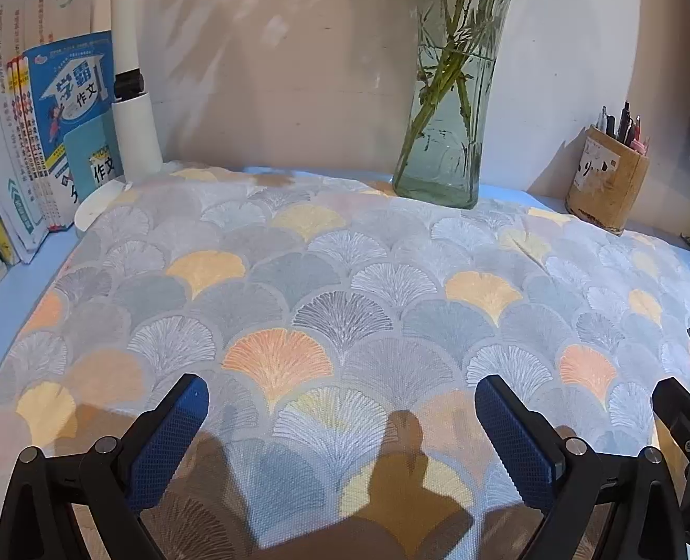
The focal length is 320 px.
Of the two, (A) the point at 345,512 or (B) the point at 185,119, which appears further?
(B) the point at 185,119

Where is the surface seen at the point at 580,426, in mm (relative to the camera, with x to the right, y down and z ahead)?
(133, 81, 131)

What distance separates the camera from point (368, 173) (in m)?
0.360

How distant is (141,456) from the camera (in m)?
0.059

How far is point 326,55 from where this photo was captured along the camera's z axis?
28.2 centimetres

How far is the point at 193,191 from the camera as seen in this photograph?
27.2 cm

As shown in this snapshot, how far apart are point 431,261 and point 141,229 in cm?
23.4

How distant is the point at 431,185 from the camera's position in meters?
0.304

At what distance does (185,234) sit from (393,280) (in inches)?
6.48

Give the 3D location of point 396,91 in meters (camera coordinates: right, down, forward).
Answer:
(0.057, -0.206, 0.307)

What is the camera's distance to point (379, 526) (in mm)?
101

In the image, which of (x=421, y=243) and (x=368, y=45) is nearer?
(x=421, y=243)

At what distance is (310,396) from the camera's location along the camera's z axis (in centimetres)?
14.6

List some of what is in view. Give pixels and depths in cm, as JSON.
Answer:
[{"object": "cloth", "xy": [342, 289], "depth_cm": 20.3}]

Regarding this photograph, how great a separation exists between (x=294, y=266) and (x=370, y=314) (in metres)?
0.063

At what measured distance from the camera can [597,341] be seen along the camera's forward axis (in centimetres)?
17.8

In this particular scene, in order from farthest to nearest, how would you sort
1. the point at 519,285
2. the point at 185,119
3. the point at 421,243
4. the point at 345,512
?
the point at 185,119 → the point at 421,243 → the point at 519,285 → the point at 345,512

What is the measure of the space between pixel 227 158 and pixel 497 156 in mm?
335
